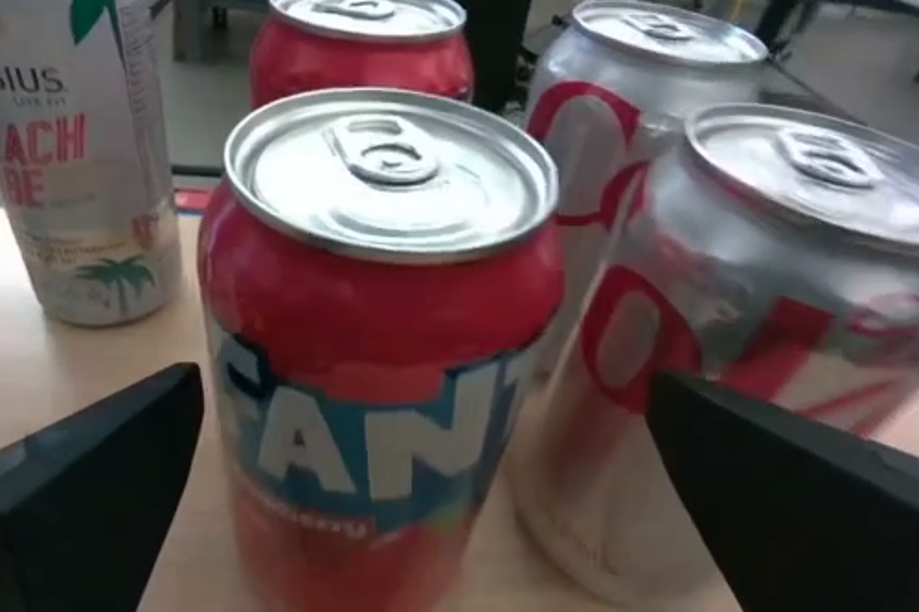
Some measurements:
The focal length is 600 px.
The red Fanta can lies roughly 28 mm from the fingertips.
